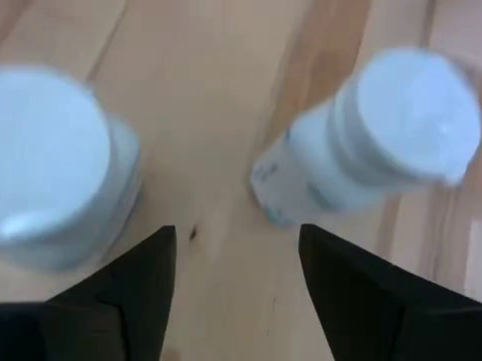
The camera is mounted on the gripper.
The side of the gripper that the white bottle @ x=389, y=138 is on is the right.
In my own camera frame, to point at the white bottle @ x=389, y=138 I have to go up.
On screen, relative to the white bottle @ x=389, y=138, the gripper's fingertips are lower.
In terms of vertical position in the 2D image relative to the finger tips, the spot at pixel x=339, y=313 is further down.
